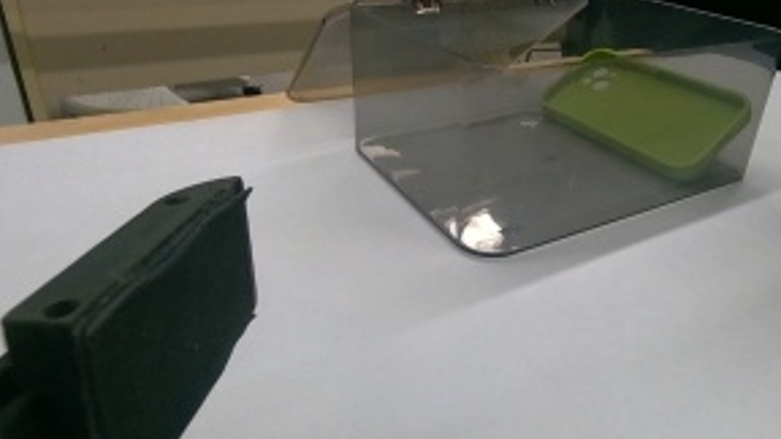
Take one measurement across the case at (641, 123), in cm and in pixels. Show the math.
True span ≈ 4.7 cm
Edges: (630, 155), (660, 71)
Span in pixels = √((660 - 630)² + (155 - 71)²) = 89 px
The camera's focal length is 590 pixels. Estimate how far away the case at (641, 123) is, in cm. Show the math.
Distance from the camera = focal length · true span / span in pixels = 590 · 4.7 / 89 = 31.2 cm
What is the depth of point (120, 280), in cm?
6.5
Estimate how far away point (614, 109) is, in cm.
29.4
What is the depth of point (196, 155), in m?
0.381
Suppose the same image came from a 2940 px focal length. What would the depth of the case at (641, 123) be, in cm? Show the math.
Distance from the camera = focal length · true span / span in pixels = 2940 · 4.7 / 89 = 155.3 cm
